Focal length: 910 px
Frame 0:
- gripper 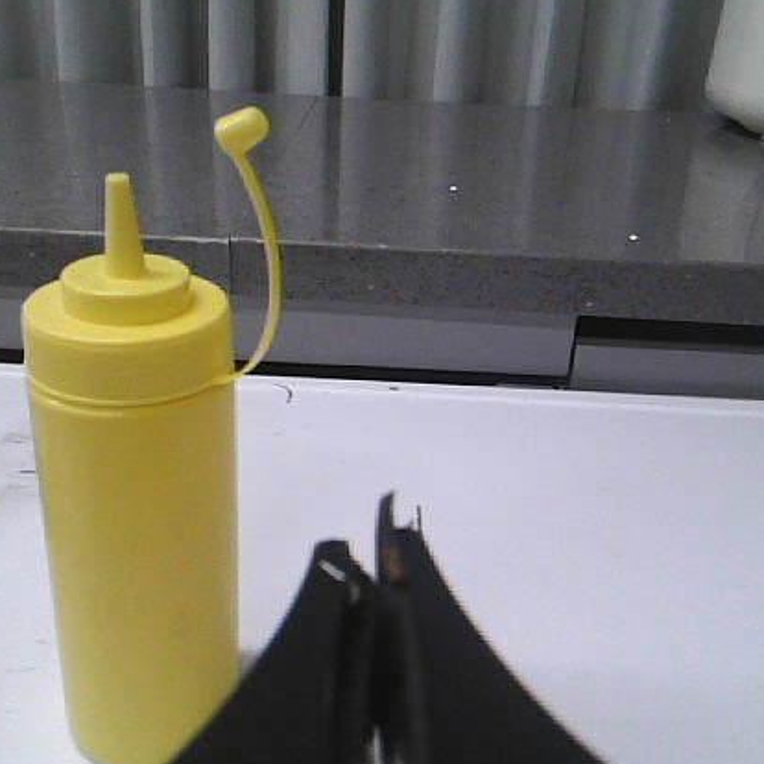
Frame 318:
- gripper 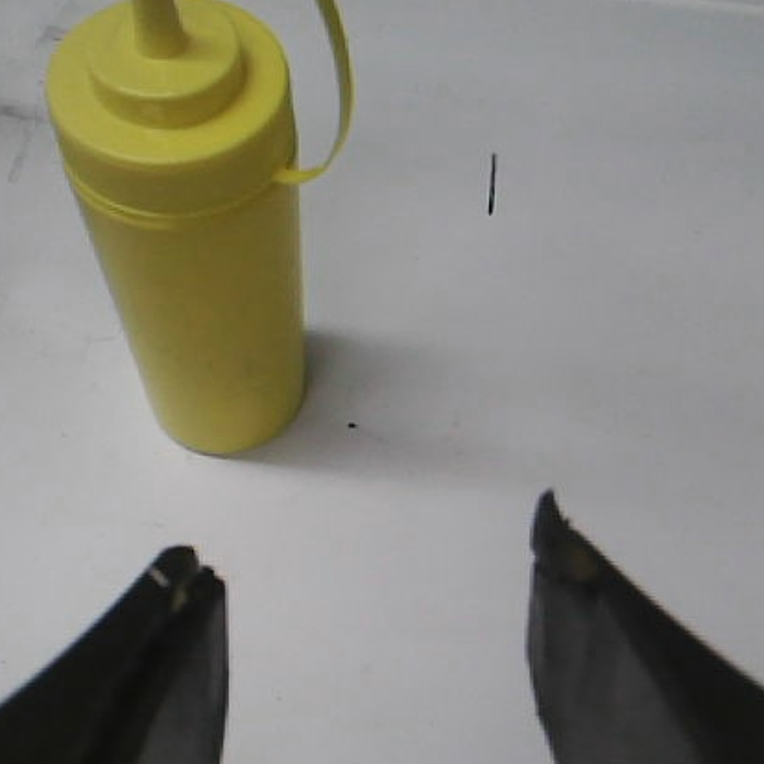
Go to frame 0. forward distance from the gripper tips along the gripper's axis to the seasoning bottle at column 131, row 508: 0.14m.
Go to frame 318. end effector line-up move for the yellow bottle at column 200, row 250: Left: 0.04m / up: 0.01m.
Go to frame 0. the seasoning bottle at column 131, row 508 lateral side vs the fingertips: Left.
